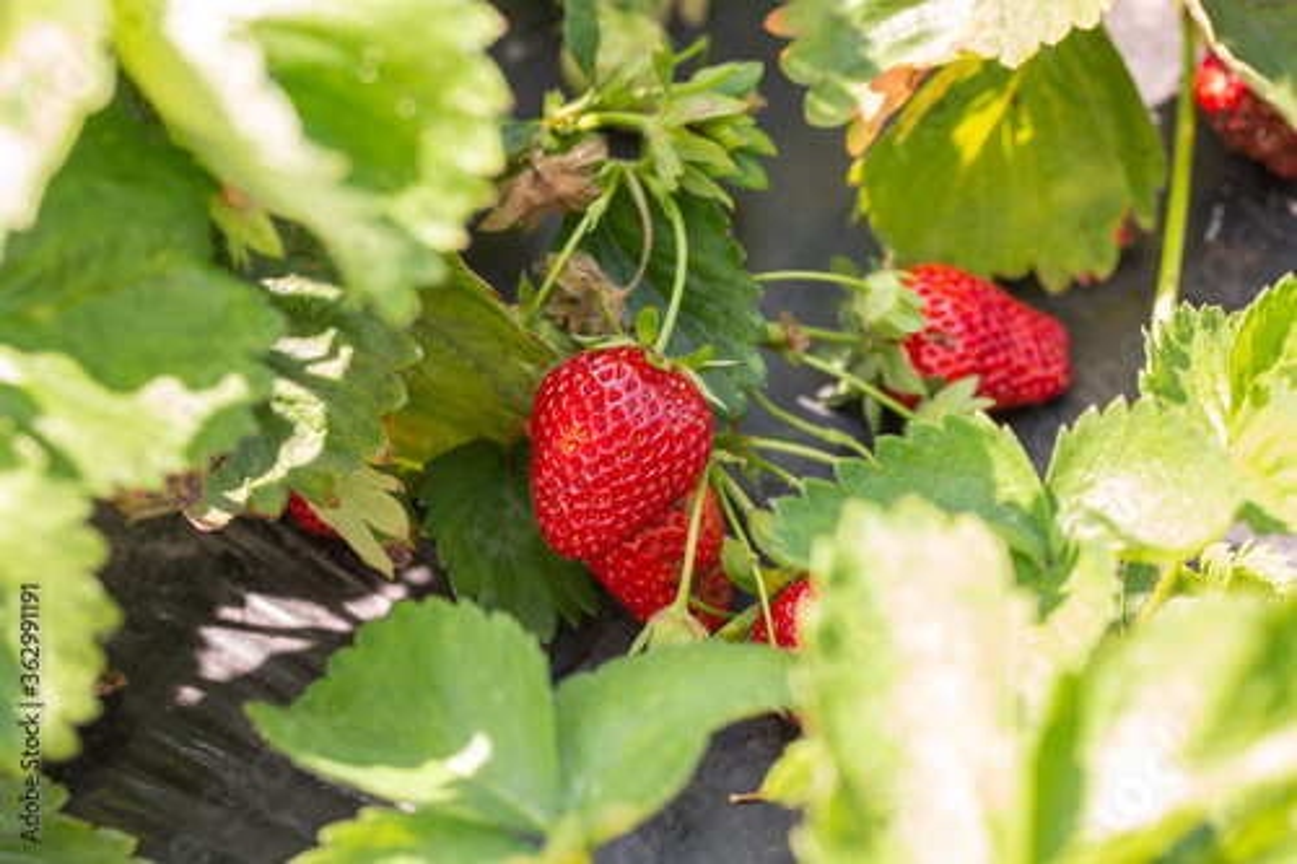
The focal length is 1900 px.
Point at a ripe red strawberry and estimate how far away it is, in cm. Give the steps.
Position in the image: (613, 447)
Endpoints: (559, 551), (654, 367)
Size in pixels = sqrt((654 - 559)**2 + (551 - 367)**2) = 207 px
Real size ~ 3.7 cm
Depth = focal length * real size / size in pixels = 1900 * 3.7 / 207 = 34.0 cm
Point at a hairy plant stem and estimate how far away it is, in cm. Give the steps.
Position in the image: (1178, 190)
Endpoints: (1155, 338), (1186, 9)
Size in pixels = sqrt((1186 - 1155)**2 + (338 - 9)**2) = 330 px
Real size ~ 7.1 cm
Depth = focal length * real size / size in pixels = 1900 * 7.1 / 330 = 40.9 cm
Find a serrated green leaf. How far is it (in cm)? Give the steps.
Position in the image: (434, 717)
Endpoints: (252, 704), (553, 738)
Size in pixels = sqrt((553 - 252)**2 + (738 - 704)**2) = 303 px
Real size ~ 4.4 cm
Depth = focal length * real size / size in pixels = 1900 * 4.4 / 303 = 27.6 cm
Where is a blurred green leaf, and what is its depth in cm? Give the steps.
Position in the image: (1018, 167)
Endpoints: (859, 206), (1155, 131)
Size in pixels = sqrt((1155 - 859)**2 + (206 - 131)**2) = 305 px
Real size ~ 6.7 cm
Depth = focal length * real size / size in pixels = 1900 * 6.7 / 305 = 41.7 cm
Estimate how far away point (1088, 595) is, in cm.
27.2
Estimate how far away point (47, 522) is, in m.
0.249
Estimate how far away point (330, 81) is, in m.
0.259
